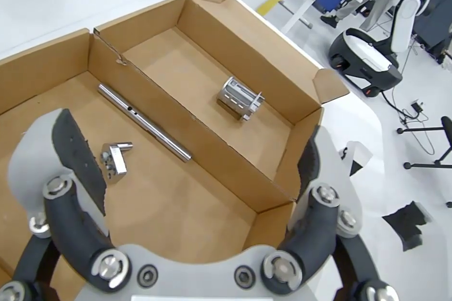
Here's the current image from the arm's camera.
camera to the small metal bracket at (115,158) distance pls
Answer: 23.9 cm.
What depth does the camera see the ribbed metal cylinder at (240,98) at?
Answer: 35.7 cm.
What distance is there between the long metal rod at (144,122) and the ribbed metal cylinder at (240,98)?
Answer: 15.2 cm.
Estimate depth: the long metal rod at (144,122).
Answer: 29.5 cm.
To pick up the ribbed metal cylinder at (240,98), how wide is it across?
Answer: 4.2 cm.
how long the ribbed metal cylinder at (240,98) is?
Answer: 6.4 cm.
